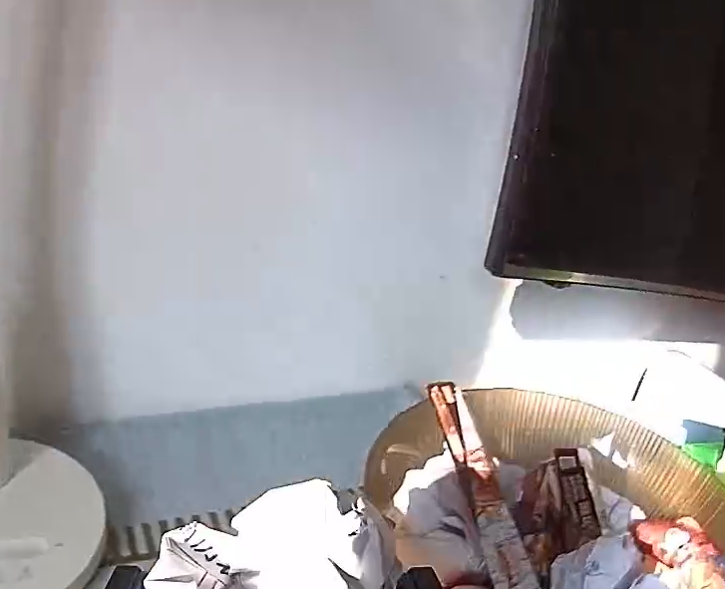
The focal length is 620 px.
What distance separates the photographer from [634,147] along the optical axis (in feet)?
1.247

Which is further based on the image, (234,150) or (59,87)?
(234,150)

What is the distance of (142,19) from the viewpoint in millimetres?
317

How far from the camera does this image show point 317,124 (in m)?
0.393

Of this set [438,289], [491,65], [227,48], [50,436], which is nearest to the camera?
[227,48]

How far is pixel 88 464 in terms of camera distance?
0.360m

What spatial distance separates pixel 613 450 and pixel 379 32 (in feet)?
1.070

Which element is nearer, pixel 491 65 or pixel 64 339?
pixel 64 339

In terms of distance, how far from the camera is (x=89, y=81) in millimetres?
317

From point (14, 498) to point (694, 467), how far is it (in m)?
0.443

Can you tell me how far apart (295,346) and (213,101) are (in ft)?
0.624

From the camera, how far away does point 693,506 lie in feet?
1.176

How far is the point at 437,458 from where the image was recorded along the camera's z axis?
0.341m

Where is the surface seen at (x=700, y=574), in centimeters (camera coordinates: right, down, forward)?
(19.7, 14.2, 28.1)

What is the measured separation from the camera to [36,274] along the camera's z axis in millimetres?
343

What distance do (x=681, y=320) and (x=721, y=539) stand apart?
1.334 ft

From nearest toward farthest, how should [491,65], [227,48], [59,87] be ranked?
1. [59,87]
2. [227,48]
3. [491,65]

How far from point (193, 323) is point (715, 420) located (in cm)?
49.4

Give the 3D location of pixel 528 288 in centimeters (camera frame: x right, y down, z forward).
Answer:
(14.8, -0.9, 53.8)

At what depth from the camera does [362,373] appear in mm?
491

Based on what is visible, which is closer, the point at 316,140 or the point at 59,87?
the point at 59,87

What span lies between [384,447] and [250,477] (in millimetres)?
106

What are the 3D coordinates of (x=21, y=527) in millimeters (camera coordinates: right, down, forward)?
(-186, 122, 279)
